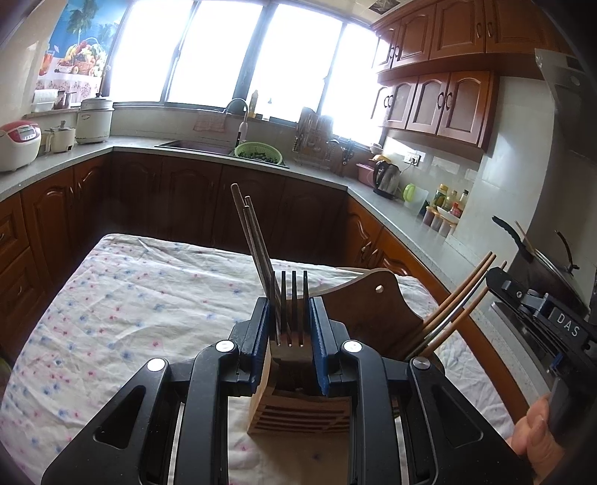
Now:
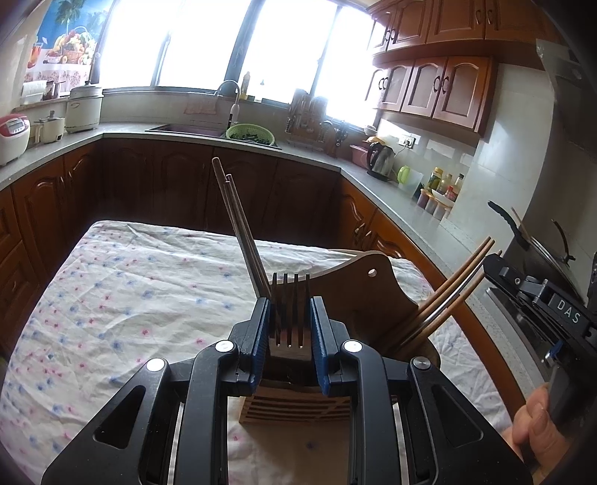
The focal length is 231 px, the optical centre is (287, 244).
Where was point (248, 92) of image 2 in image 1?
[256, 111]
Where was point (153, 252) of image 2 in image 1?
[164, 267]
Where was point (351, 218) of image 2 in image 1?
[357, 237]
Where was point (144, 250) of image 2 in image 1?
[155, 265]
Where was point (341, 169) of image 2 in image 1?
[348, 188]
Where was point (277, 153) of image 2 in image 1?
[285, 172]
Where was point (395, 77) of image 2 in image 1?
[400, 94]
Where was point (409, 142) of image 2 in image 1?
[414, 159]
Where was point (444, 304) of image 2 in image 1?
[448, 318]
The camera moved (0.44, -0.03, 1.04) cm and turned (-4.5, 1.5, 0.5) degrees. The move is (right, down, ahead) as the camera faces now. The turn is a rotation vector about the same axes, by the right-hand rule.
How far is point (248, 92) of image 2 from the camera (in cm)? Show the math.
Same point in image 1: (256, 111)
Lens distortion: too large to triangulate
Depth ~ 141.4 cm
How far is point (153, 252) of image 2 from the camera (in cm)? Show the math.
Same point in image 1: (164, 267)
Lens distortion: too large to triangulate
Depth ~ 34.7 cm
